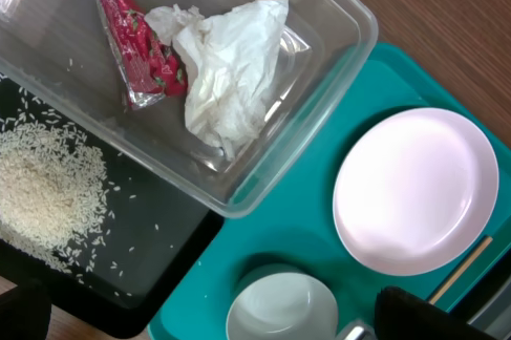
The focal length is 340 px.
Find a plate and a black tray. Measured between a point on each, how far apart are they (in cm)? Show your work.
Plate: pixel (417, 184), depth ≈ 38.3 cm
Black tray: pixel (121, 318), depth ≈ 38.5 cm
Offset in the image plane ≈ 36.8 cm
Depth offset = 38.5 - 38.3 = 0.2 cm
Straight-line distance = √(offset in the image plane² + depth offset²) = √(36.8² + 0.2²) = 36.8 cm
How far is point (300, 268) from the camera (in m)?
0.398
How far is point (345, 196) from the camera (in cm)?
37.8
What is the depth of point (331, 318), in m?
0.370
